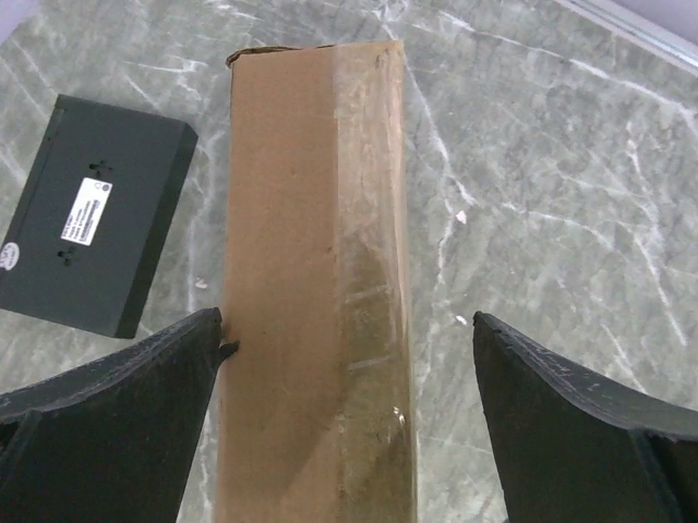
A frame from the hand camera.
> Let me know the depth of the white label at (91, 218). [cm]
33.0
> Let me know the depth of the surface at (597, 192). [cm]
34.0
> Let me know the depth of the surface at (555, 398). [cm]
8.3
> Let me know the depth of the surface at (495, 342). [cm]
12.0
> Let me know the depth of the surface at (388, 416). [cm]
14.1
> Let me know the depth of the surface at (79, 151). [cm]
33.9
